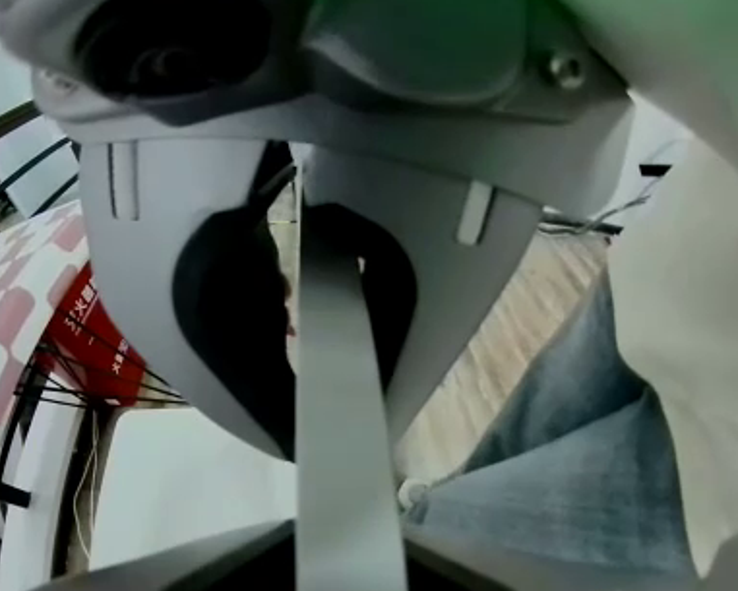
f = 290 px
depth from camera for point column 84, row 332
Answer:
25.1 inches
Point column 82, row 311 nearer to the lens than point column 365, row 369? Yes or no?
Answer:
no
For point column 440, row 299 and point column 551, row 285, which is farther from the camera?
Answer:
point column 551, row 285
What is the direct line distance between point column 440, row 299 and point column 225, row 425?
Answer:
3.3 inches
